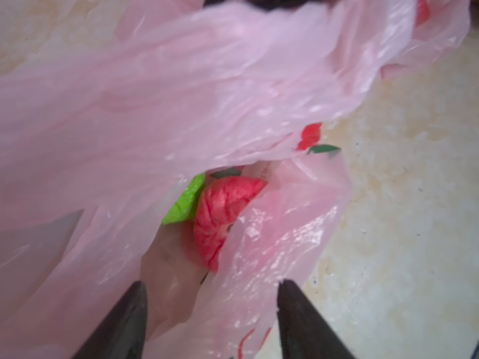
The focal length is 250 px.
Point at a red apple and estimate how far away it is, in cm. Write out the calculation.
Position in the image: (221, 210)
Edge pixels: (198, 250), (241, 176)
Apparent span = sqrt((241 - 198)^2 + (250 - 176)^2) = 86 px
Real span: about 5.7 cm
Depth = focal length * real span / apparent span = 250 * 5.7 / 86 = 16.6 cm
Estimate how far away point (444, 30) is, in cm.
25.3
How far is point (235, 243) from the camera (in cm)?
15.1
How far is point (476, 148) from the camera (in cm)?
26.1
